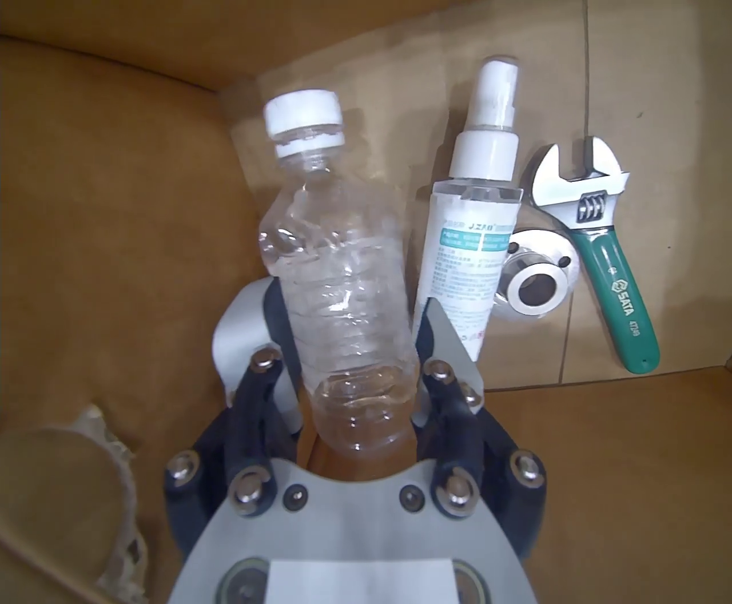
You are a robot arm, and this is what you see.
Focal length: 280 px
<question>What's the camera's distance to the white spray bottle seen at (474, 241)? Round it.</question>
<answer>Around 0.12 m</answer>
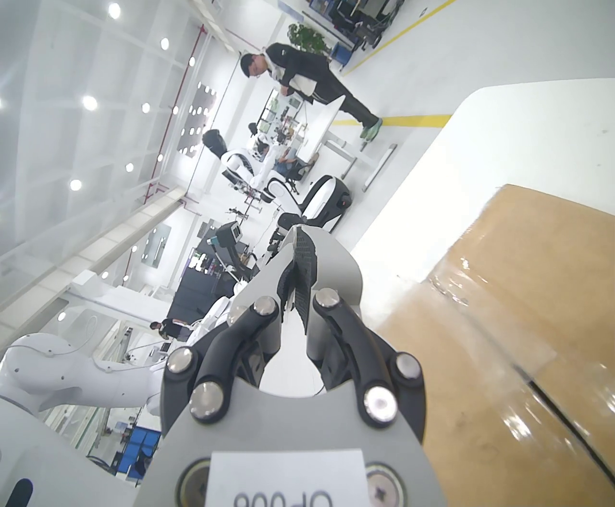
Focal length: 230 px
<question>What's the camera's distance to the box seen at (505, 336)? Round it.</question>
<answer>Around 0.16 m</answer>
